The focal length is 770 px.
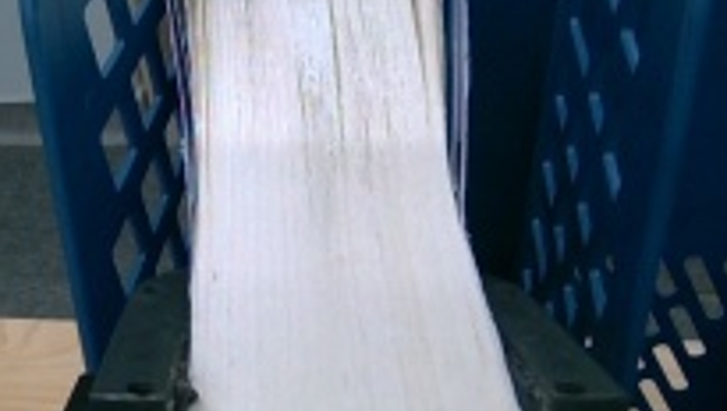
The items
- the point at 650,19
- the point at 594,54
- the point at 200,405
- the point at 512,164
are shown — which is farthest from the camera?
the point at 512,164

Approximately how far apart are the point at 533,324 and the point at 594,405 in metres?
0.017

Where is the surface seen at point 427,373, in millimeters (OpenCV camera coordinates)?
(7, 18, 84)

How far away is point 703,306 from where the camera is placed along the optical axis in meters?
0.249

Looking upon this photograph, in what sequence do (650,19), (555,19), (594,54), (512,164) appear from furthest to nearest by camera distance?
(512,164)
(555,19)
(594,54)
(650,19)

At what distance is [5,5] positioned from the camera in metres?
1.360

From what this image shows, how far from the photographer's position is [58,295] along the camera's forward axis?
3.905 feet

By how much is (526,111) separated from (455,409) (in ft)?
0.447

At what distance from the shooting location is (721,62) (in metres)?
0.196

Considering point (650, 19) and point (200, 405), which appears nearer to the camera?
point (200, 405)

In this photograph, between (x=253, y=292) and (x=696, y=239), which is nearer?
(x=253, y=292)

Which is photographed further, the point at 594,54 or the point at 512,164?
the point at 512,164

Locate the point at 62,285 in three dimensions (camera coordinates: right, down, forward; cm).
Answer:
(-49.5, 13.0, 120.8)

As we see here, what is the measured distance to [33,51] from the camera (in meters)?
0.104

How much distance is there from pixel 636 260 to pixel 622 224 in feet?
0.079

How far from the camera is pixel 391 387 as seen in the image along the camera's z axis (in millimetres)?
82

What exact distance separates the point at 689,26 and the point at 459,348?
0.047 meters

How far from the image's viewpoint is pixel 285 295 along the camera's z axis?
9.1 centimetres

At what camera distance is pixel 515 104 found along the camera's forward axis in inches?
8.07

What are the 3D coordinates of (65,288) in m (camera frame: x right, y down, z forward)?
(-0.488, 0.135, 1.204)

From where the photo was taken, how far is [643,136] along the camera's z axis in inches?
4.45

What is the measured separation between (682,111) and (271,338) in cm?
5.8
